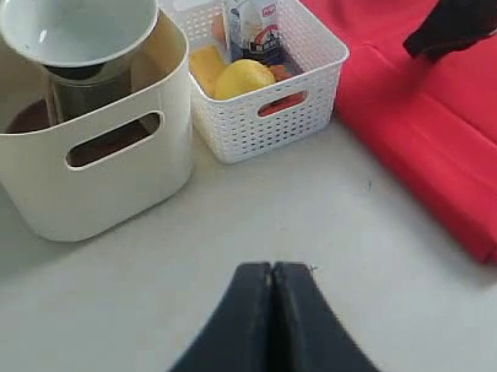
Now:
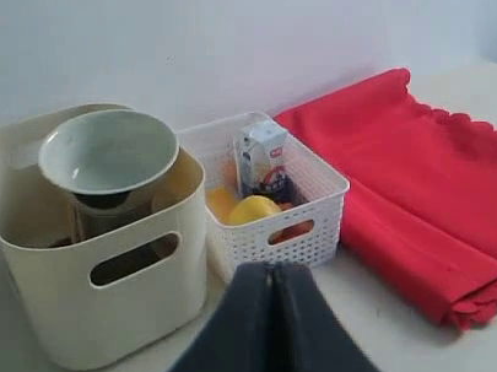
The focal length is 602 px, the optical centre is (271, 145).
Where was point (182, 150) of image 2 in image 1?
[162, 13]
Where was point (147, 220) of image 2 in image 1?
[126, 100]
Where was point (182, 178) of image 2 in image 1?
[163, 43]
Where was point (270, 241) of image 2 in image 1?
[260, 112]
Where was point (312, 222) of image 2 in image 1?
[305, 93]
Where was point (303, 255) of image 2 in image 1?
[295, 125]
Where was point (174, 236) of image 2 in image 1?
[156, 115]
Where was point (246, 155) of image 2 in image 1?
[234, 11]
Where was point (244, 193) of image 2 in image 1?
[233, 53]
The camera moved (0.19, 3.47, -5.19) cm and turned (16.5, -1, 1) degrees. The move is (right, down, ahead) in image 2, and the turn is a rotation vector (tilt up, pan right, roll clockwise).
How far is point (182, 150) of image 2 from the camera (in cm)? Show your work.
In image 1: (162, 13)
Lens distortion: small
Corrected for the turn = (162, 13) rotated by (-16.5, 1, -1) degrees = (174, 190)
Shift in y = 190 - 150 = 40 px
Pixels from centre = 190 - 145 = 45 px
Depth = (focal length * move down - pixels from centre * move ahead) / shift = (602 * 3.47 - 45 * (-5.19)) / 40 = (2088.94 - (-233.55)) / 40 = 2322.49 / 40 = 58.1 cm
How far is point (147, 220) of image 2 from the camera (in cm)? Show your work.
In image 1: (126, 100)
Lens distortion: small
Corrected for the turn = (126, 100) rotated by (-16.5, 1, -1) degrees = (135, 278)
Shift in y = 278 - 220 = 58 px
Pixels from centre = 278 - 145 = 133 px
Depth = (focal length * move down - pixels from centre * move ahead) / shift = (602 * 3.47 - 133 * (-5.19)) / 58 = (2088.94 - (-690.27)) / 58 = 2779.21 / 58 = 47.9 cm
